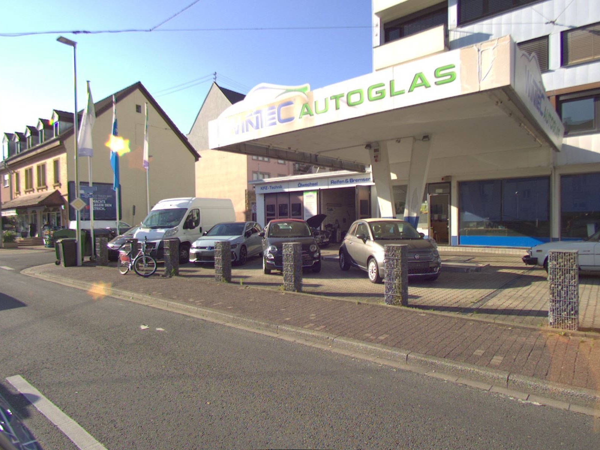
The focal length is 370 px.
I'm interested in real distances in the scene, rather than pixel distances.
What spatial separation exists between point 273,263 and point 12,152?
4064 cm

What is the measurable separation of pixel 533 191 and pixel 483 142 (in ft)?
12.5

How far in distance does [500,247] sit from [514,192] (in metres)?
2.25

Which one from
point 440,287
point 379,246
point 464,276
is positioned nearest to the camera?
point 440,287

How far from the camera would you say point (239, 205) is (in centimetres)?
4162

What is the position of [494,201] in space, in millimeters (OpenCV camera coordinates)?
(8082, -964, 15656)

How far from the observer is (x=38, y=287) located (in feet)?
33.4

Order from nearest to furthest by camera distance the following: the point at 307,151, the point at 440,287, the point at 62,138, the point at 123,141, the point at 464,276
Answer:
the point at 440,287, the point at 464,276, the point at 307,151, the point at 62,138, the point at 123,141

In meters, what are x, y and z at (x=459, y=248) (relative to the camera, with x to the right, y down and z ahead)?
(6.75, 0.94, 15.88)

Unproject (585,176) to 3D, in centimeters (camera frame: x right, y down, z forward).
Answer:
(1039, -170, 1373)

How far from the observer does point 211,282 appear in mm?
9237

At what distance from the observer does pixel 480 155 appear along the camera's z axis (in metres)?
15.2

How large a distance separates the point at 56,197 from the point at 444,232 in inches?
1072

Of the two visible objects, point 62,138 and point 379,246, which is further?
point 62,138

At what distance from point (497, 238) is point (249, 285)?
37.5 ft

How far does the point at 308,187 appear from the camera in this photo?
2234 centimetres

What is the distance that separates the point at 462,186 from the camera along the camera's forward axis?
53.7 ft

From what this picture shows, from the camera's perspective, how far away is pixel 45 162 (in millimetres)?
29903

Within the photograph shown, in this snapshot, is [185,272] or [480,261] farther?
[480,261]

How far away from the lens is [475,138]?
12236 mm

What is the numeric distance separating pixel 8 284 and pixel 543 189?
18479mm

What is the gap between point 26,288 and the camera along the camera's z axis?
389 inches
